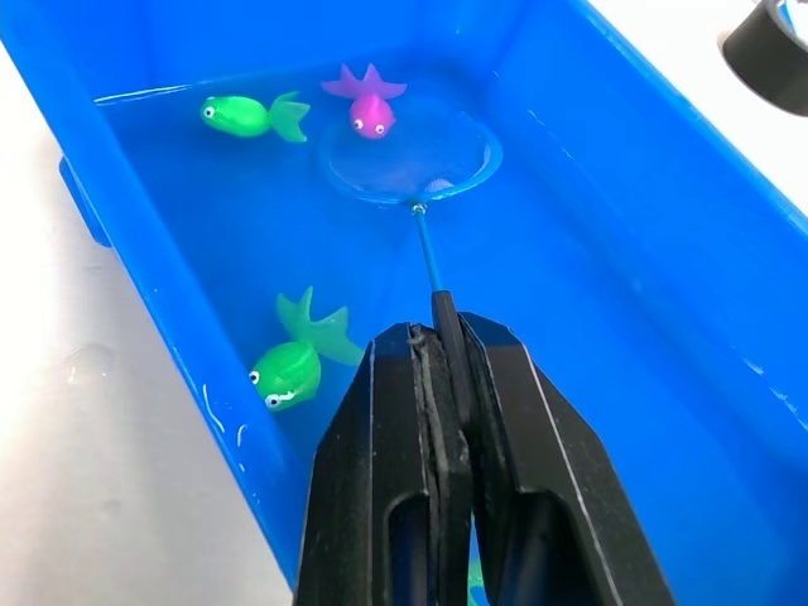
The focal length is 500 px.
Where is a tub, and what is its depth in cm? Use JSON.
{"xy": [638, 253], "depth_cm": 20.7}
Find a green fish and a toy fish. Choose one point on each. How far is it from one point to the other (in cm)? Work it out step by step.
Green fish: at (284, 375), depth: about 14.5 cm
Toy fish: at (371, 112), depth: about 19.5 cm
Difference across the image: about 9.8 cm
Depth difference = 19.5 - 14.5 = 5.0 cm
Total distance = sqrt(difference across the image^2 + depth difference^2) = sqrt(9.8^2 + 5.0^2) = 11.0 cm
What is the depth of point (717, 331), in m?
0.194
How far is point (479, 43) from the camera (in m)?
0.221
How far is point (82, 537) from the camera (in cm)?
13.4
